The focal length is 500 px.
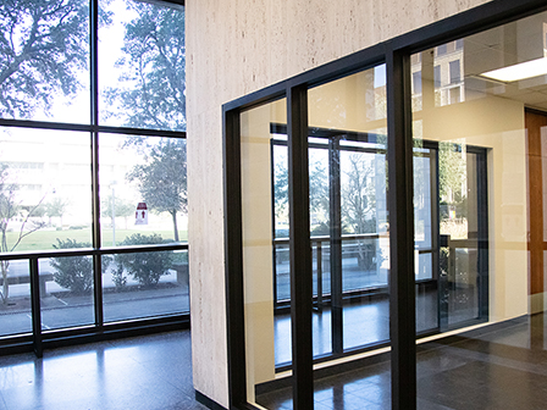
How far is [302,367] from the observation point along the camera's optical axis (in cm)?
294

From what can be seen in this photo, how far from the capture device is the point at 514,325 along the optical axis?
186 centimetres

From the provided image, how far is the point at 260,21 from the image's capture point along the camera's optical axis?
10.4ft

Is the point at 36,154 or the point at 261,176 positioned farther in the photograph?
the point at 36,154

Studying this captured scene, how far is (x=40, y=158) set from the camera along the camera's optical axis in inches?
226

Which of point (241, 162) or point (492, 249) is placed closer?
point (492, 249)

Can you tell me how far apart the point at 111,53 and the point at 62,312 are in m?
3.05

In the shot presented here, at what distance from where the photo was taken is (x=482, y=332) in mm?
2022

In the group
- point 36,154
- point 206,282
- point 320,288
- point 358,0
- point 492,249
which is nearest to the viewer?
point 492,249

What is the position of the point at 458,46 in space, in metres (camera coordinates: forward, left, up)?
(2.01, -0.76, 0.65)

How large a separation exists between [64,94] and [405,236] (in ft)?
15.8

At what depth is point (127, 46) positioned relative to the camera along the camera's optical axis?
6.13m

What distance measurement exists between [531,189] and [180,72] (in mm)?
5294

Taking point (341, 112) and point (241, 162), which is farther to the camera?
point (241, 162)

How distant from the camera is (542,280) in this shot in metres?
1.73

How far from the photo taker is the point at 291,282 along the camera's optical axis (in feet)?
9.82

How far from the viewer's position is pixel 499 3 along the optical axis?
1754 mm

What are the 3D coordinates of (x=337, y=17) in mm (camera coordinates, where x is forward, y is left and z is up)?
(2556, -330, 958)

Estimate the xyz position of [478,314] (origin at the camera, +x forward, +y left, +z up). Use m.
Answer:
(2.06, -0.88, -0.47)

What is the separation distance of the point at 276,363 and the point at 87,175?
12.2 ft

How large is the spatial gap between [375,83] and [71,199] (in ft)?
14.6

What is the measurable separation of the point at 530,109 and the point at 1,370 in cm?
504

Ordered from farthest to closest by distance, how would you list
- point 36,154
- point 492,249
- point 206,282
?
1. point 36,154
2. point 206,282
3. point 492,249
